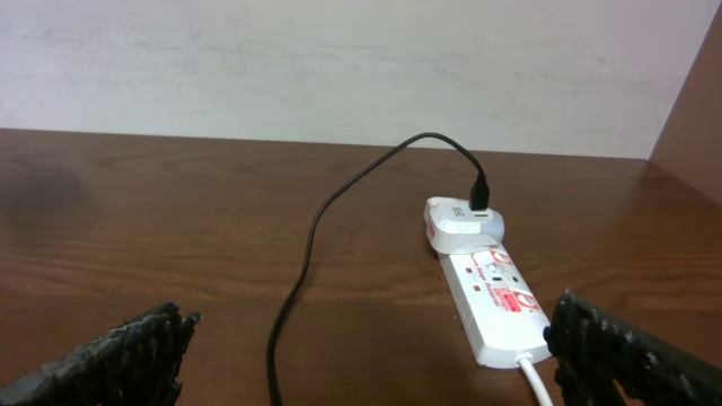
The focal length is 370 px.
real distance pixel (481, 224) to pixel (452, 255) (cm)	3.8
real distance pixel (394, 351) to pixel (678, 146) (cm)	62.4
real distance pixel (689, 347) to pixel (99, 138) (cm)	76.5
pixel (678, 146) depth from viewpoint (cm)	59.3
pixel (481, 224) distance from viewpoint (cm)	33.6
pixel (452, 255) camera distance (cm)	34.3
